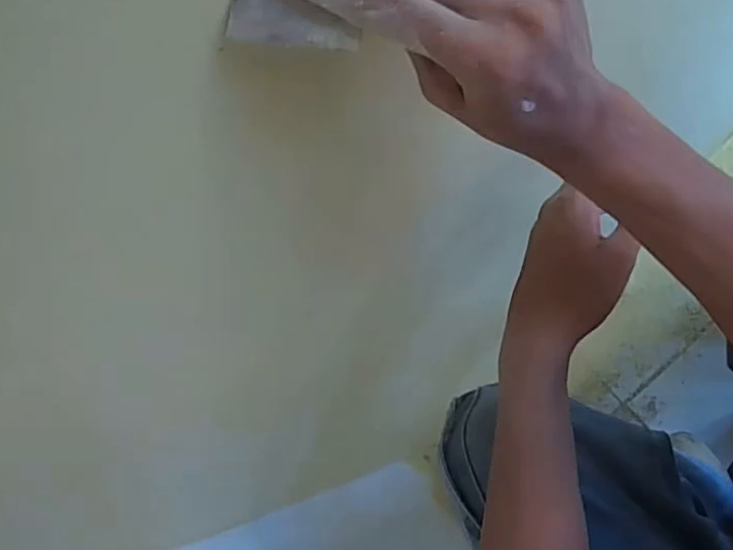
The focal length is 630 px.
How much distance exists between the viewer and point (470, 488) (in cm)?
44.3

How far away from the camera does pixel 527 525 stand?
0.369m

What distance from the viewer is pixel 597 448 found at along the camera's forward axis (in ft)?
1.417

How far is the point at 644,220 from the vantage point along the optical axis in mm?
284

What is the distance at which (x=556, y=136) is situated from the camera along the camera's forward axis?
0.274m

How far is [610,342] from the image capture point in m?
0.974

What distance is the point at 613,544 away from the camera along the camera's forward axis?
0.401 m

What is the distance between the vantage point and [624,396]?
37.58 inches

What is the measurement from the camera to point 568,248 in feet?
1.239
